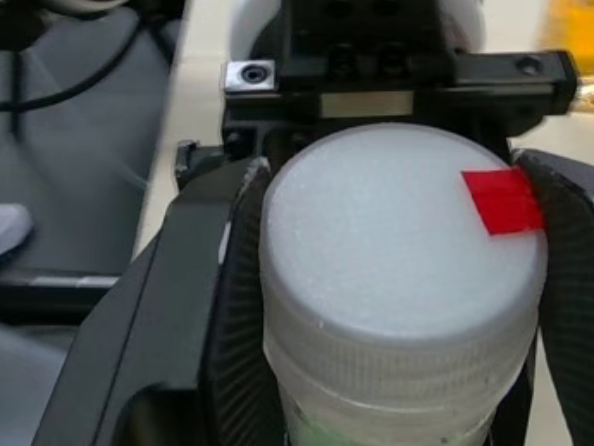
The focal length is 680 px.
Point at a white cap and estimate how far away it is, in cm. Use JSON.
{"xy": [403, 312], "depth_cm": 7.9}
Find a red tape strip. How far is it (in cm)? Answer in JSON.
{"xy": [507, 205], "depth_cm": 8.9}
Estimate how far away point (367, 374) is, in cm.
8.2
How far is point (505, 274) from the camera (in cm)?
8.2
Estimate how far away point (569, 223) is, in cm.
8.0
